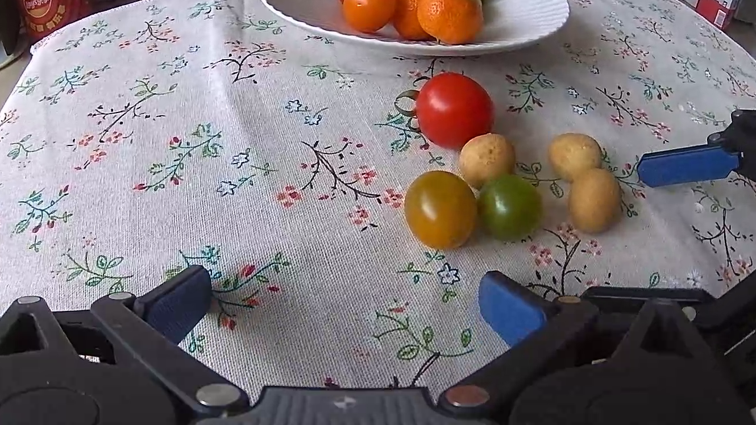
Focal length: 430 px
the olive-yellow round tomato at (440, 205) grasp width (mm): 27
d(the white ribbed plate at (526, 7), the olive-yellow round tomato at (440, 205)) (mm): 184
nearer item, the green tomato at (510, 207) vs the white ribbed plate: green tomato
